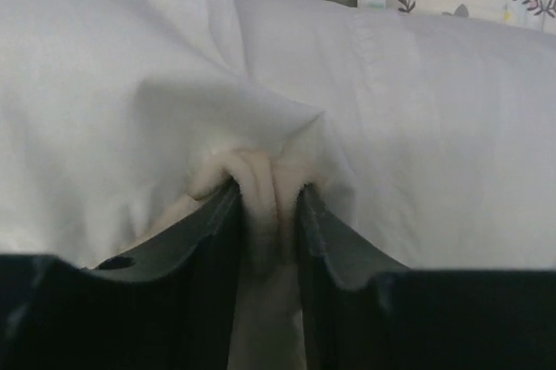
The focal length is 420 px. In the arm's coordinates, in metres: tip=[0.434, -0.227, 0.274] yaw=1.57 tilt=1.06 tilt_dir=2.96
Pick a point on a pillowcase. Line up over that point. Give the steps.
Pillowcase: at (263, 173)
Going straight down, the gripper lands at: (270, 188)
Offset right in the image ~ -0.007 m
Offset up in the image ~ 0.003 m
Image right, in the arm's axes = (cos(yaw), sin(yaw)) = (cos(1.57), sin(1.57)) = (0.001, 1.000)
Image up, in the arm's axes = (-sin(yaw), cos(yaw)) = (-1.000, 0.001)
Move = offset right * image right + offset up * image up = -0.007 * (0.001, 1.000) + 0.003 * (-1.000, 0.001) = (-0.003, -0.007) m
New position = tip + move = (0.434, -0.227) + (-0.003, -0.007) = (0.431, -0.234) m
Distance to move = sqrt((-0.003)**2 + (-0.007)**2) = 0.008 m
Lined up already (within 0.02 m)? 0.008 < 0.02, so yes
